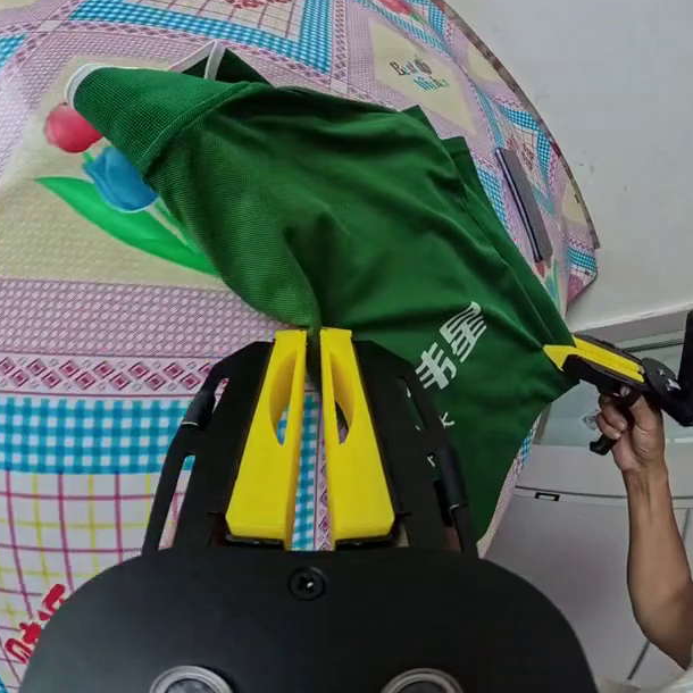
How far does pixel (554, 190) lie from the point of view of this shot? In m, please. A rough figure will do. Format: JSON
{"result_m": 0.48}

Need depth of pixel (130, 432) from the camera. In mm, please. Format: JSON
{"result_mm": 117}

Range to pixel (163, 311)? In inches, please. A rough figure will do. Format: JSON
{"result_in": 5}

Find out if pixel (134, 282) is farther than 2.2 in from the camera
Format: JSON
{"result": true}

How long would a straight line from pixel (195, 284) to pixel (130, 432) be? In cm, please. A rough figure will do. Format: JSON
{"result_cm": 8}

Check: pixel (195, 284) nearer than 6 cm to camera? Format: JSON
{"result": false}

